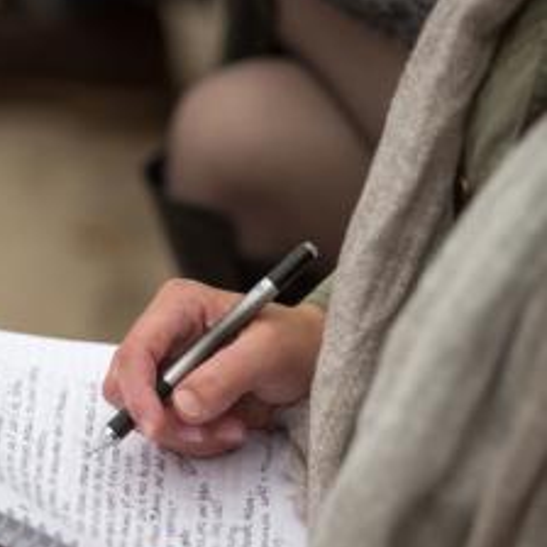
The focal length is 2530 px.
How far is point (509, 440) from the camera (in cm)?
105.5
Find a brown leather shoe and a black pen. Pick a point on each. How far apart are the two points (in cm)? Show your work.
Brown leather shoe: pixel (18, 54), depth ≈ 223.5 cm
Black pen: pixel (220, 333), depth ≈ 126.9 cm
Difference across the image ≈ 29.2 cm
Depth difference = 223.5 - 126.9 = 96.6 cm
Total distance = √(difference across the image² + depth difference²) = √(29.2² + 96.6²) = 100.9 cm
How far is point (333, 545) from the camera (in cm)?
108.8
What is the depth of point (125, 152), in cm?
219.5
